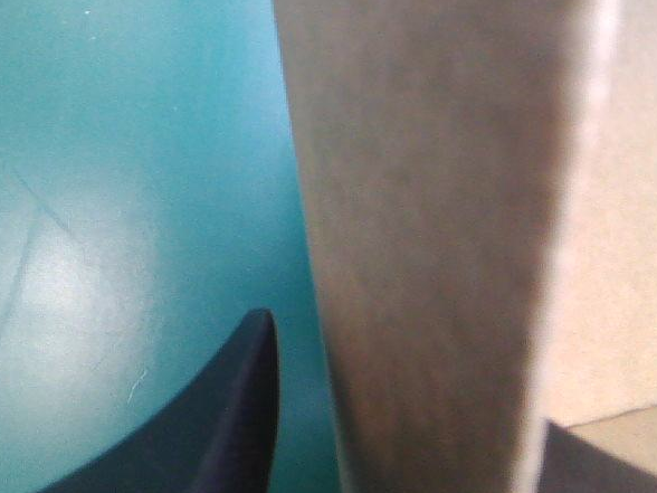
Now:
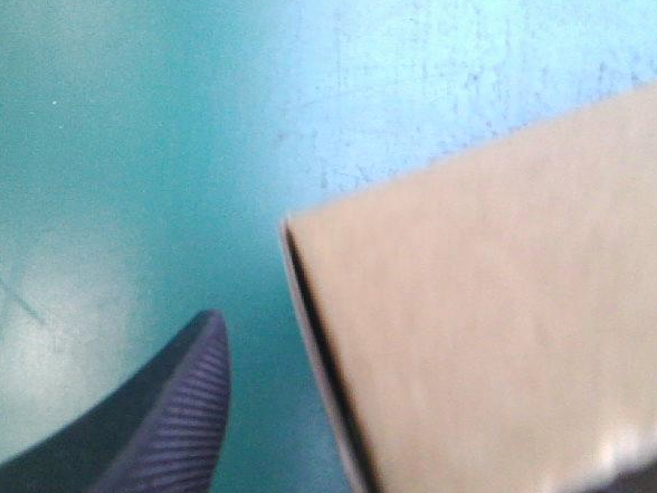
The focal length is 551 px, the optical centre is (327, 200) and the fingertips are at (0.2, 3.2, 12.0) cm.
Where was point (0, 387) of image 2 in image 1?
[31, 295]
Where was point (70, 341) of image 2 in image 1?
[100, 255]
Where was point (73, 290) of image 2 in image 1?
[101, 204]
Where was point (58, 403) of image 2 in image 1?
[88, 314]
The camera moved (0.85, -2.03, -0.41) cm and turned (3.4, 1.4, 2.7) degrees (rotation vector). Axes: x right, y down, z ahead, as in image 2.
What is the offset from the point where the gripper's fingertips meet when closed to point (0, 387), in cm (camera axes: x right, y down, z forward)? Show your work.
Same point in image 1: (31, 295)
Lens distortion: small
Corrected for the turn = (31, 295) rotated by (-3.4, -1.4, -2.7) degrees = (15, 345)
Disparity in y = 345 − 387 = -42 px
Pixels from centre = 345 − 200 = 145 px
Depth = (focal length × move down − pixels from centre × move ahead) / disparity = (551 × (-2.03) − 145 × (-0.41)) / (-42) = (-1118.53 − (-59.45)) / (-42) = -1059.08 / (-42) = 25.2 cm
Right of the camera ≈ -14.7 cm
Down from the camera ≈ 8.4 cm
Offset = (right, down, depth) − fingertips = (-14.7, 8.4, 25.2) − (0.2, 3.2, 12.0) = (-14.9, 5.2, 13.2) cm
Between the fingers? no
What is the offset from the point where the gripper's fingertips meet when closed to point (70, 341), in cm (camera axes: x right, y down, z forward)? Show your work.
Same point in image 1: (100, 255)
Lens distortion: small
Corrected for the turn = (100, 255) rotated by (-3.4, -1.4, -2.7) degrees = (86, 300)
Disparity in y = 300 − 341 = -41 px
Pixels from centre = 300 − 200 = 100 px
Depth = (focal length × move down − pixels from centre × move ahead) / disparity = (551 × (-2.03) − 100 × (-0.41)) / (-41) = (-1118.53 − (-41)) / (-41) = -1077.53 / (-41) = 26.3 cm
Right of the camera ≈ -12.1 cm
Down from the camera ≈ 6.7 cm
Offset = (right, down, depth) − fingertips = (-12.1, 6.7, 26.3) − (0.2, 3.2, 12.0) = (-12.3, 3.5, 14.3) cm
Between the fingers? no
